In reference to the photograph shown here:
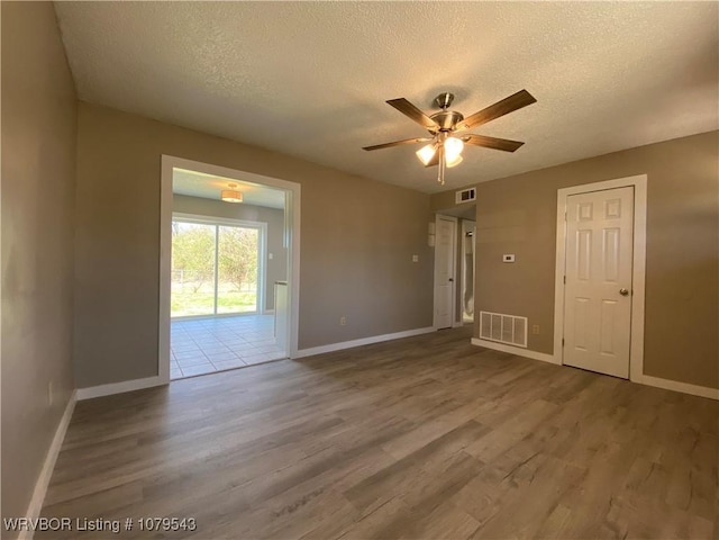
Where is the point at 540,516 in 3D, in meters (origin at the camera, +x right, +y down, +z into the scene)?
(0.85, 1.15, 1.40)

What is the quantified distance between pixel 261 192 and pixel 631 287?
559 cm

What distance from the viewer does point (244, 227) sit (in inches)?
270

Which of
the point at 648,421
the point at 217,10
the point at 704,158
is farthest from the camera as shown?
the point at 704,158

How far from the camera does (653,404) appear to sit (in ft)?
8.45

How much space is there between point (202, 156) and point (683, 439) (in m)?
4.51

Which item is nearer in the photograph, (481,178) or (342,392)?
(342,392)

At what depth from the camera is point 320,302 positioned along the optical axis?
3945mm

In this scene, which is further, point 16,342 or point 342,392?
point 342,392

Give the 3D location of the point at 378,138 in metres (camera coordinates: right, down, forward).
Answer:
(0.19, -1.32, 3.01)

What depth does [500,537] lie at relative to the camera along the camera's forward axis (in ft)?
4.23

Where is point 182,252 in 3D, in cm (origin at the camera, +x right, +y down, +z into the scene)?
(-359, -35, 608)

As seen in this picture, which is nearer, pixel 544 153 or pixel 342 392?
pixel 342 392

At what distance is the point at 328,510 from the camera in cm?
142

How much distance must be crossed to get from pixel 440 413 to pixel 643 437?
1344mm

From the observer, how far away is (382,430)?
210 centimetres

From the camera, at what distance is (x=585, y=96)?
86.2 inches

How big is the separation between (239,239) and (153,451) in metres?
5.50

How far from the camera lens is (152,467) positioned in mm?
1677

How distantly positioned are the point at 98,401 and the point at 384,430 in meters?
2.35

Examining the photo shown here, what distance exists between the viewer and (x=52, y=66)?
5.24 feet

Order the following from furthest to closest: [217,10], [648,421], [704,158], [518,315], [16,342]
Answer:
[518,315] > [704,158] > [648,421] > [217,10] > [16,342]

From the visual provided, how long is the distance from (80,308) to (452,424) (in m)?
3.10
